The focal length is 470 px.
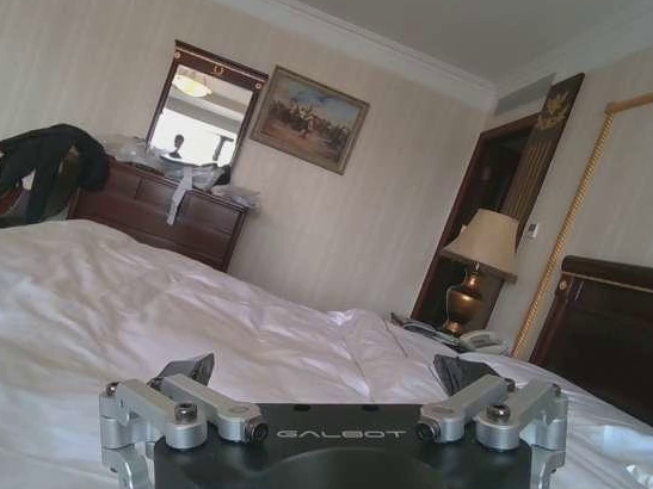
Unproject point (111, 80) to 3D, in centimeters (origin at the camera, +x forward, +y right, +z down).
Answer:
(359.6, -168.9, -129.2)

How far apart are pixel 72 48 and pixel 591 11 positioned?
3.554 meters

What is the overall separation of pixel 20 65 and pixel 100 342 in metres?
3.719

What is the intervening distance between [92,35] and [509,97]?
327.3cm

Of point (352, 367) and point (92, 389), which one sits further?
point (352, 367)

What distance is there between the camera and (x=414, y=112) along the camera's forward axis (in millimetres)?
3933

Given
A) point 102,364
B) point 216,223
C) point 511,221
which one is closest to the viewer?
point 102,364

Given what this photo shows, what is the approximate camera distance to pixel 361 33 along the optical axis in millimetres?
3822

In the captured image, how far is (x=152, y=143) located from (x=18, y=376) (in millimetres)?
3361

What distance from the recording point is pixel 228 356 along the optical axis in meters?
0.913

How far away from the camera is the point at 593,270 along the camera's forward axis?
2.046 meters

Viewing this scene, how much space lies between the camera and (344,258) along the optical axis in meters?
3.952

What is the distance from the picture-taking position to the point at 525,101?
341.4 cm

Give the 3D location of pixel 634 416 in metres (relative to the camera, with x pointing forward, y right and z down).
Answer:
(1.648, 1.067, 0.600)

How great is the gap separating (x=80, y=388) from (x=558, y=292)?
2.148 meters

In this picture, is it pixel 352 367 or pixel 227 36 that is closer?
pixel 352 367

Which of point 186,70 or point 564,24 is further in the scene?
point 186,70

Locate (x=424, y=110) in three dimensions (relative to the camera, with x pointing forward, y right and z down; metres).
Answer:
(3.943, 0.807, -1.114)

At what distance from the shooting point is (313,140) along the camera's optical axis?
3.832m

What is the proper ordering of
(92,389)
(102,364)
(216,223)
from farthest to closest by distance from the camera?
(216,223) → (102,364) → (92,389)

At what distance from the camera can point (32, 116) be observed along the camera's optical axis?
139.10 inches

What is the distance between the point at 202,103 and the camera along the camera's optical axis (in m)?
3.656

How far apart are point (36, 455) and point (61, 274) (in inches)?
26.16
